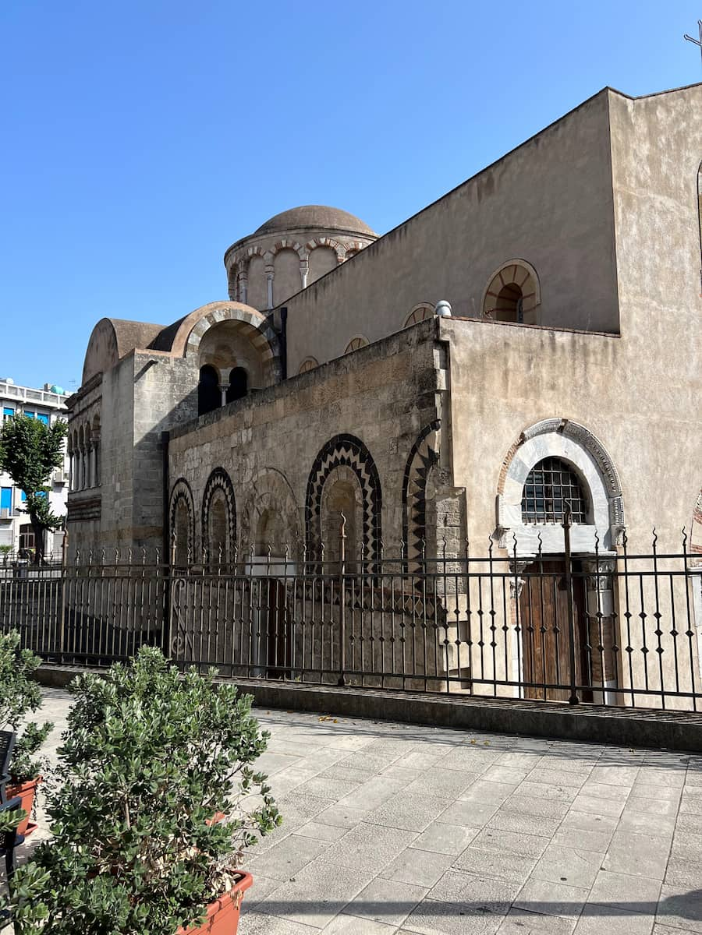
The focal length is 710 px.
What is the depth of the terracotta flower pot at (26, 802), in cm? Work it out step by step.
Edges: (28, 780), (24, 836)
Physical span ≈ 28.4 cm
Span in the image = √((28 - 24)² + (836 - 780)²) = 56 px
Depth = focal length · physical span / span in the image = 710 · 28.4 / 56 = 360.1 cm
